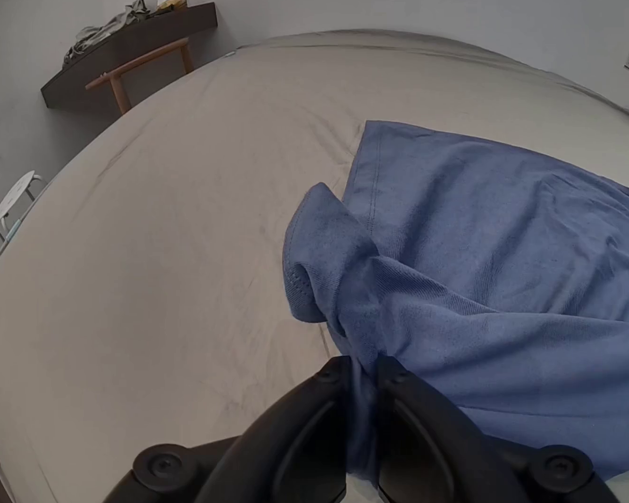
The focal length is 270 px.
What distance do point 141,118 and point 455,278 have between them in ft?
2.087

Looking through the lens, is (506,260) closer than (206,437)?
No

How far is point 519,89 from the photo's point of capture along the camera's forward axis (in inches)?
16.85

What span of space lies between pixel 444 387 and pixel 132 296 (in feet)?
0.761

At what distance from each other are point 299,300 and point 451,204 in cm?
15.5

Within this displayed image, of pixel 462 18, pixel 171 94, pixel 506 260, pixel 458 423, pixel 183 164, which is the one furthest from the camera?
pixel 462 18

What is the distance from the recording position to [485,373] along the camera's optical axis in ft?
0.390

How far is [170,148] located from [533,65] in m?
1.296

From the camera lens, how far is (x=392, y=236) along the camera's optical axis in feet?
0.609

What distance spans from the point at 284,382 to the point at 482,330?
0.115 m

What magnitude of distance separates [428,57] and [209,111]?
1.953ft

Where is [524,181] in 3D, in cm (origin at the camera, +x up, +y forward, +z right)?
(7.3, 21.2, 21.4)

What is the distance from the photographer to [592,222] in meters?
0.169

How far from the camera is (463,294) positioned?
148 millimetres

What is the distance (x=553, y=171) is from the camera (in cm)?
22.1

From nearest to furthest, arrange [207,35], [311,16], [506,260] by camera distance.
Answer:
1. [506,260]
2. [311,16]
3. [207,35]

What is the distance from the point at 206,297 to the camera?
0.181 meters

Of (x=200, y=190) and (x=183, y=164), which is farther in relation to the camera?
(x=183, y=164)

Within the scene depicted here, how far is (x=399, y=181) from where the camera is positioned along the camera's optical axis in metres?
0.226

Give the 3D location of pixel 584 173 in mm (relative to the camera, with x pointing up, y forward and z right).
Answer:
(103, 215, 346)

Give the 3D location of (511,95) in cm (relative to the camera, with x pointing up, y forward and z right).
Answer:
(33.3, 39.1, 39.9)

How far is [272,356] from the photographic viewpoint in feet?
0.497

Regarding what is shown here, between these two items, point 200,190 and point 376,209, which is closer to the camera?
point 376,209
